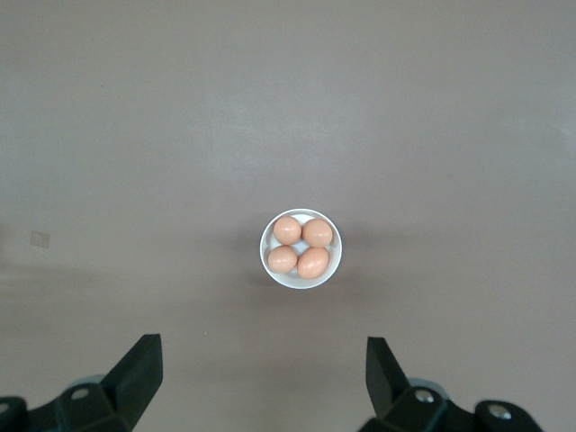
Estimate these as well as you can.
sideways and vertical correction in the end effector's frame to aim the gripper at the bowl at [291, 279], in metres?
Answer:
0.015 right, 0.075 down
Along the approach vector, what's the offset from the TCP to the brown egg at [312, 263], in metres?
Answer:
0.341
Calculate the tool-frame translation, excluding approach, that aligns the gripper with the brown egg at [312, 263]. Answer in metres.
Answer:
0.047 right, 0.047 down
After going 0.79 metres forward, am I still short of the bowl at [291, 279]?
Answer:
no
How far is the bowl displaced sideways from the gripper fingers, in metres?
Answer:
0.015 right
